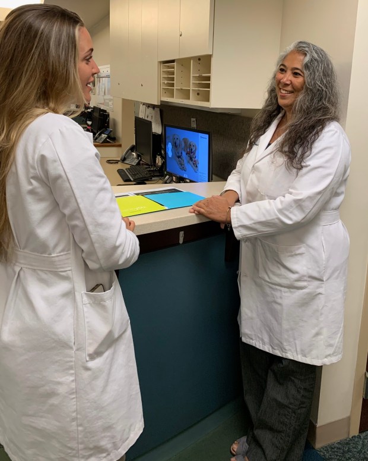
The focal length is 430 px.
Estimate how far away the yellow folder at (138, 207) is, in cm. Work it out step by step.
Opposite edges: (120, 213), (165, 207)
Real size across the line of sight ≈ 13.8 cm
Size in the image = √((165 − 120)² + (213 − 207)²) = 45 px
Depth = focal length × real size ÷ size in the image = 430 × 13.8 ÷ 45 = 131.9 cm
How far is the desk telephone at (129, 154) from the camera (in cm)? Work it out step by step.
Opposite edges: (132, 144), (132, 165)
Real size across the line of sight ≈ 18.8 cm
Size in the image = 165 − 144 = 21 px
Depth = focal length × real size ÷ size in the image = 430 × 18.8 ÷ 21 = 385.0 cm
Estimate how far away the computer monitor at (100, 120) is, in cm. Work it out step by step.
Opposite edges: (96, 106), (94, 135)
Real size across the line of sight ≈ 34.0 cm
Size in the image = √((96 − 94)² + (135 − 106)²) = 29 px
Depth = focal length × real size ÷ size in the image = 430 × 34.0 ÷ 29 = 504.1 cm
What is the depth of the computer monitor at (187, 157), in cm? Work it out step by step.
Opposite edges: (189, 128), (189, 181)
Real size across the line of sight ≈ 31.0 cm
Size in the image = 181 − 128 = 53 px
Depth = focal length × real size ÷ size in the image = 430 × 31.0 ÷ 53 = 251.5 cm
